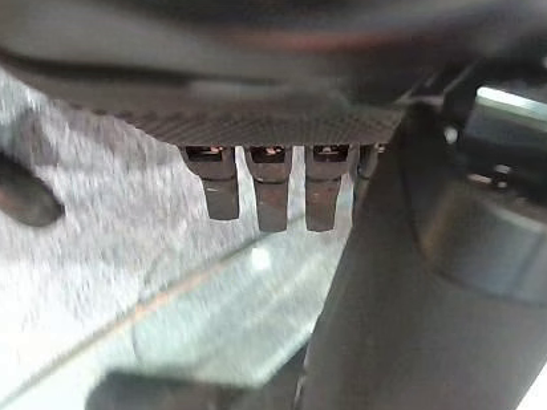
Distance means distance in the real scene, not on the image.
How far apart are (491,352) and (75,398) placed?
2.799 ft

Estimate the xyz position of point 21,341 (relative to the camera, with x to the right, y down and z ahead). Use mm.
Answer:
(-416, 230, 688)

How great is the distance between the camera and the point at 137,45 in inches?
2.10

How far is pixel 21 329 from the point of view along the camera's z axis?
680 mm

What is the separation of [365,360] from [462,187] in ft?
0.117

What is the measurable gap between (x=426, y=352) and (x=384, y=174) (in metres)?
0.030

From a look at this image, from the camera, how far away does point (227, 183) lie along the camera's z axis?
0.508ft

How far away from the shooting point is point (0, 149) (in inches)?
22.10

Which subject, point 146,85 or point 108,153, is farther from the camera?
point 108,153

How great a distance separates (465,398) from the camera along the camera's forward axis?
63 mm

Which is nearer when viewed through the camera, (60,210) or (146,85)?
(146,85)

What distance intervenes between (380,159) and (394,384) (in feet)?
0.129

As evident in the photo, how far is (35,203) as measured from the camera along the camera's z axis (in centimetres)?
56.5

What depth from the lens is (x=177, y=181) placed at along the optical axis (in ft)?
2.050

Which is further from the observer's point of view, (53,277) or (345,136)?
(53,277)

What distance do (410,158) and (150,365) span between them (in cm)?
76.0

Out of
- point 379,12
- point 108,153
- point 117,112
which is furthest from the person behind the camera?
point 108,153

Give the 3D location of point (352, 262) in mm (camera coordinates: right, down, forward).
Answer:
(15, 11, 73)

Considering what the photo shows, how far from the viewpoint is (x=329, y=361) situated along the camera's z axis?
8.0 centimetres

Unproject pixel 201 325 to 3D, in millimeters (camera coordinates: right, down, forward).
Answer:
(-130, 223, 728)

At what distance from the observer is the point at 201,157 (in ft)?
0.438

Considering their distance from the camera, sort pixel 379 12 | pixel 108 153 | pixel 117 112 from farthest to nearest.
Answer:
pixel 108 153 → pixel 117 112 → pixel 379 12

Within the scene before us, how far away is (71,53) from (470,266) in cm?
6.0
